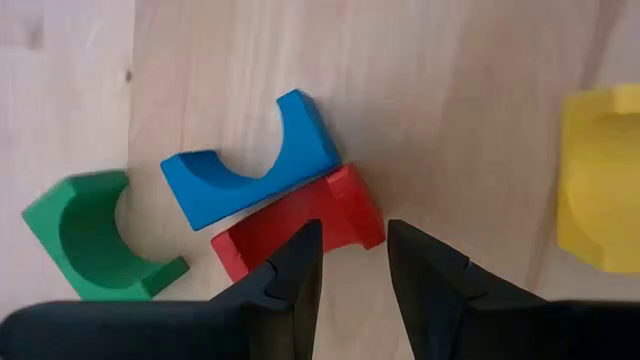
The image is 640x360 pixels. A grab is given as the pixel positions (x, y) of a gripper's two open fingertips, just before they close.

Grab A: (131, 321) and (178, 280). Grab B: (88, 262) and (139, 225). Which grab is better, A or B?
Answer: B

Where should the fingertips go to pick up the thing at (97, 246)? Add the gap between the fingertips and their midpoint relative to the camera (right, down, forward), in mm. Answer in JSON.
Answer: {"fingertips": [[84, 136], [134, 310]], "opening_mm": 86, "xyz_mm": [-101, 20, 153]}

